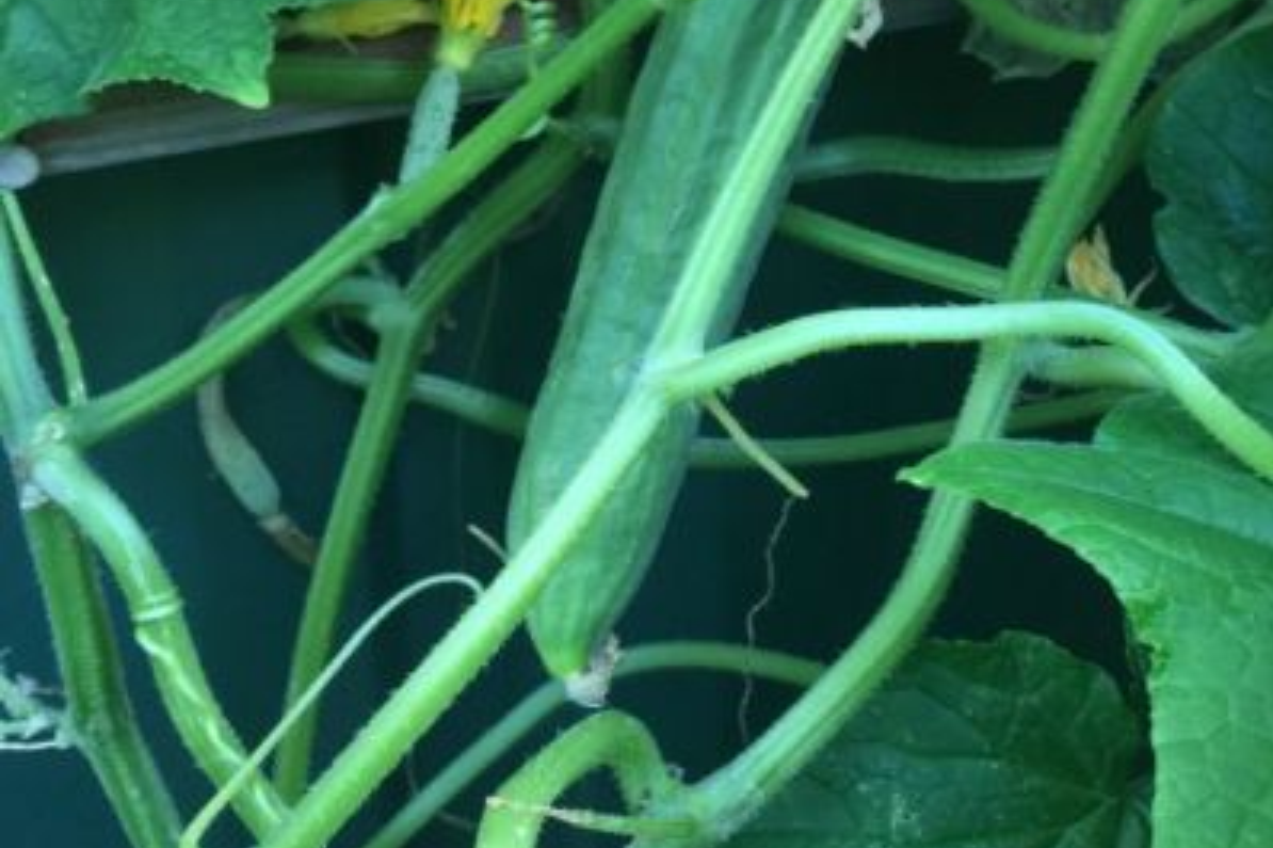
In this image, the depth of the hanging cucumber at (734, 46) is roughly 21 inches.
The vine stem at (1044, 331) is at a depth of 17 inches.
Of the cucumber leaf at (1226, 628) and the yellow flower at (363, 17), the more distant from the viewpoint is the yellow flower.
